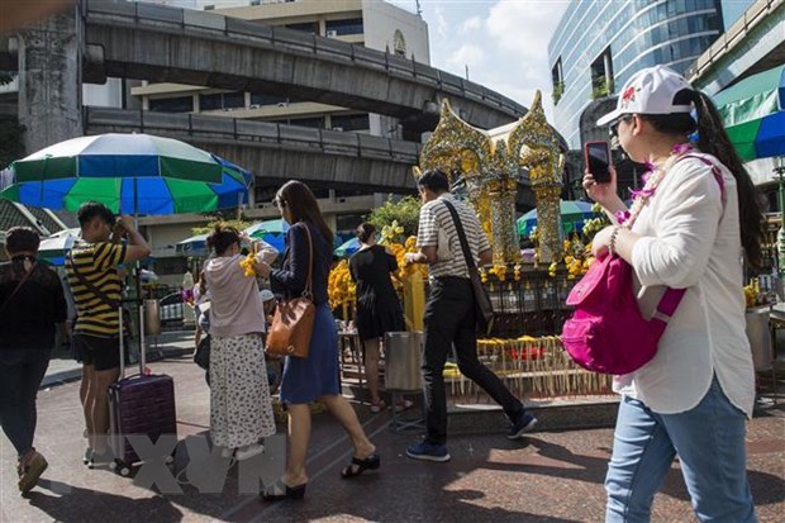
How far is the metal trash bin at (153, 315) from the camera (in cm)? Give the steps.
Opposite edges: (151, 298), (153, 335)
Real size ≈ 40.6 cm
Size in the image = √((153 − 151)² + (335 − 298)²) = 37 px
Focal length ≈ 610 px
Depth = focal length × real size ÷ size in the image = 610 × 40.6 ÷ 37 = 669.4 cm
